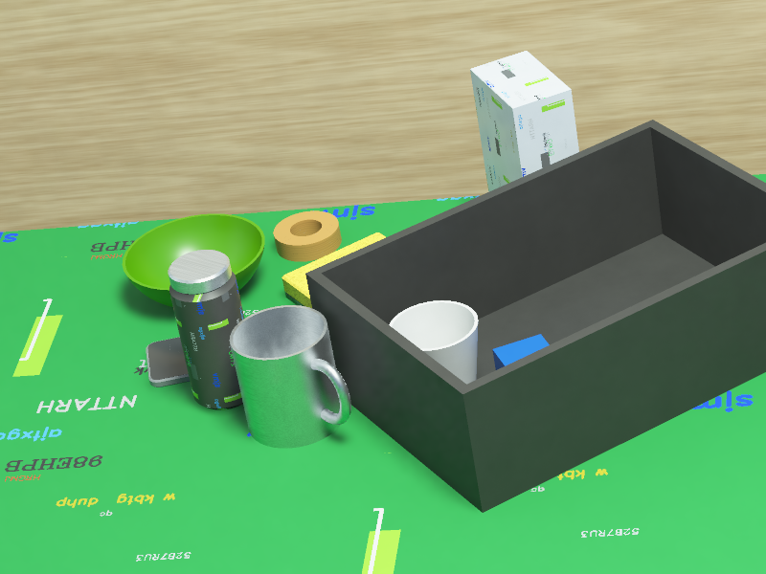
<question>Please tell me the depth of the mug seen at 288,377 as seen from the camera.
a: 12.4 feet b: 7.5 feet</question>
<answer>b</answer>
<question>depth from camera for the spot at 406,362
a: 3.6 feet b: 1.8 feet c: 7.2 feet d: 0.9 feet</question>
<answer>c</answer>
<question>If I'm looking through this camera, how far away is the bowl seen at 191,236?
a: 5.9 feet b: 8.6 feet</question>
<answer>b</answer>
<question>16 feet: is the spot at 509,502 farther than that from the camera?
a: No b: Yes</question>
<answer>a</answer>
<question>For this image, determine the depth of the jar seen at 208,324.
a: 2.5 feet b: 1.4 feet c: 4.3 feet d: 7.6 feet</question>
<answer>d</answer>
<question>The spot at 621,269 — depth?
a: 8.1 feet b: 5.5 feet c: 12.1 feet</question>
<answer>a</answer>
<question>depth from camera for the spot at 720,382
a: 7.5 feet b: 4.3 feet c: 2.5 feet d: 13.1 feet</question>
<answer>a</answer>
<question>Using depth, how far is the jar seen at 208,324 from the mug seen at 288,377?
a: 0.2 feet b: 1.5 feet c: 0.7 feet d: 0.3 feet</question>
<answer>d</answer>
